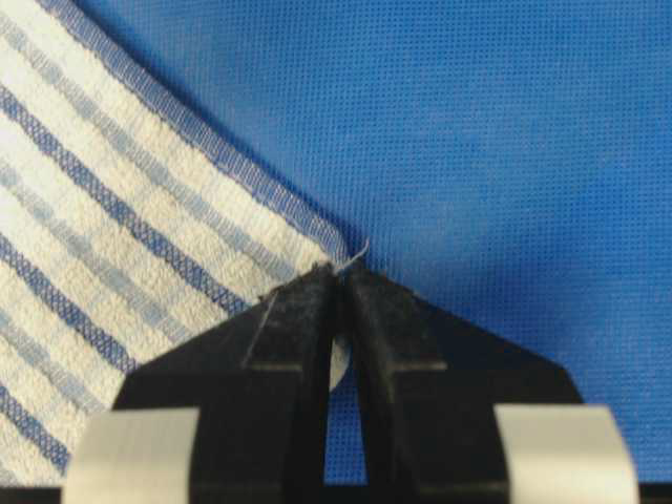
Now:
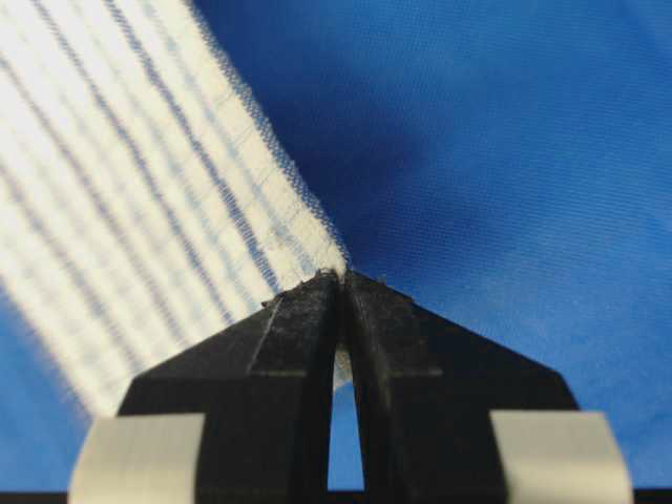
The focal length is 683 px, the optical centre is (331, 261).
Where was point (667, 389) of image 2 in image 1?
out of view
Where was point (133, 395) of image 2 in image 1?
on the gripper
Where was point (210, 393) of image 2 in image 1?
on the gripper
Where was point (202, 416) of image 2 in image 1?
on the gripper
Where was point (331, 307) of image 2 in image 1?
on the gripper
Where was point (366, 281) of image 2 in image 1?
on the gripper
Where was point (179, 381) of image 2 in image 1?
on the gripper
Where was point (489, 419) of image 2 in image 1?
on the gripper
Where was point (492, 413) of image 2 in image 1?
on the gripper
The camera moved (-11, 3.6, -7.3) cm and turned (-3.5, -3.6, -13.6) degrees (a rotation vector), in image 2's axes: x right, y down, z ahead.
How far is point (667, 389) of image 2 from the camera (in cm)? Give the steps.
Match in image 1: out of view, so can't triangulate
Depth by eye ~ 23.8 cm
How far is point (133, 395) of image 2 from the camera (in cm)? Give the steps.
Match in image 1: it moves with the camera, so can't triangulate
Depth by eye ~ 8.0 cm
